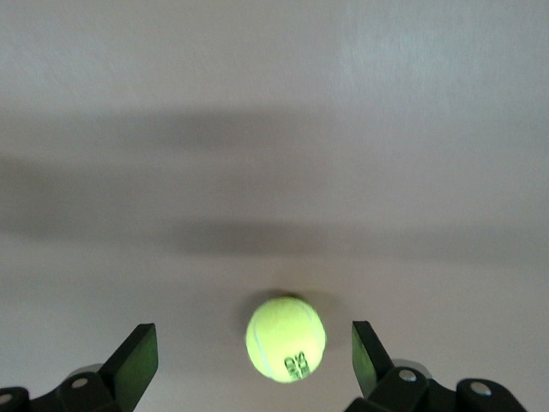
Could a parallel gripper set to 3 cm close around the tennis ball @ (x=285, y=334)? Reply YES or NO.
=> NO
